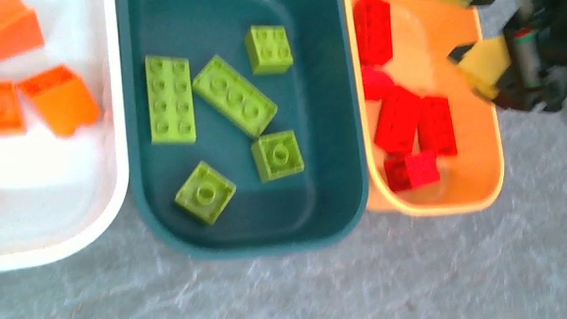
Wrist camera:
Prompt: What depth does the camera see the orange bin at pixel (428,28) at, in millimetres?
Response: Somewhere near 425 millimetres.

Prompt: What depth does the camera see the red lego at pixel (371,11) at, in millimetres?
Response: Somewhere near 376 millimetres.

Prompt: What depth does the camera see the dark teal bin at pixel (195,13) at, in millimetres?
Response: Somewhere near 314 millimetres.

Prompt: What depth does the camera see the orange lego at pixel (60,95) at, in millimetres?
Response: Somewhere near 237 millimetres.

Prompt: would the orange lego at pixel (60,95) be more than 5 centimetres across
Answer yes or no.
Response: no

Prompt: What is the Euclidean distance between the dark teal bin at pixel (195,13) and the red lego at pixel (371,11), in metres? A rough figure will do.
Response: Straight line: 0.17 metres.

